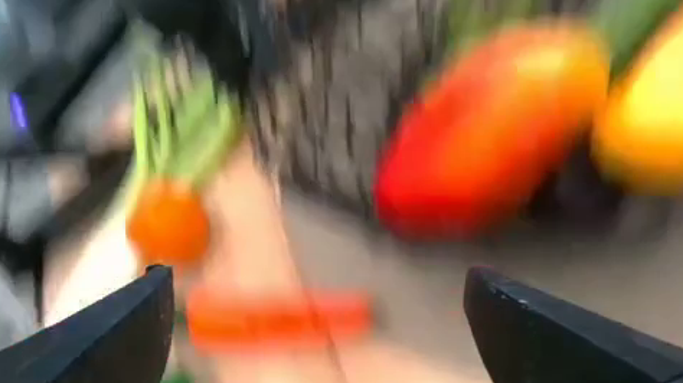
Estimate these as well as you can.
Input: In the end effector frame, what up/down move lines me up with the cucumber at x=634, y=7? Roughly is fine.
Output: Up by 3 inches
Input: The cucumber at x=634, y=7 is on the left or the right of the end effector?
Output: Right
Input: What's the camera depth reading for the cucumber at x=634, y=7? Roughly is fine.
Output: 9 inches
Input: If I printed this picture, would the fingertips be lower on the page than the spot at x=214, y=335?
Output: No
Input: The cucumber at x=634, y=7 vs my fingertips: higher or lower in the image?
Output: Higher
